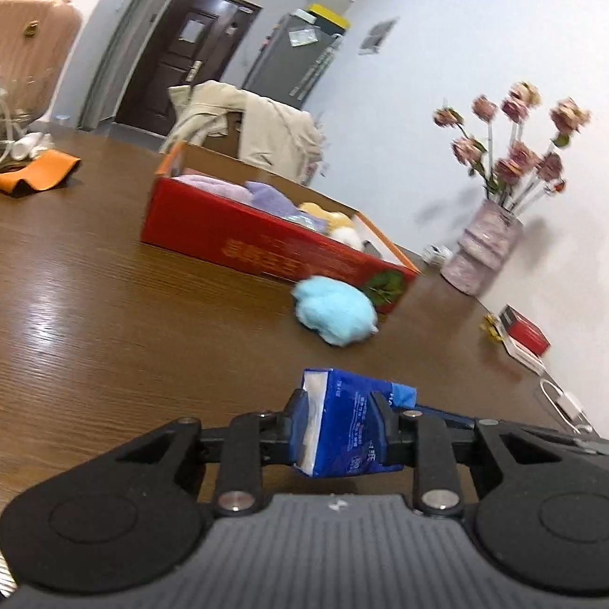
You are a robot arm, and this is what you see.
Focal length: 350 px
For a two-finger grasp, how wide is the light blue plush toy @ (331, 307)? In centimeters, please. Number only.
8.8
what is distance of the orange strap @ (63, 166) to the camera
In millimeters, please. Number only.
290
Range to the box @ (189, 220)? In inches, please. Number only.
12.0
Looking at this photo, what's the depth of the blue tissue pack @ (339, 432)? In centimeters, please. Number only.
14.9
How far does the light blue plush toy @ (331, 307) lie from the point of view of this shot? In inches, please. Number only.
12.9
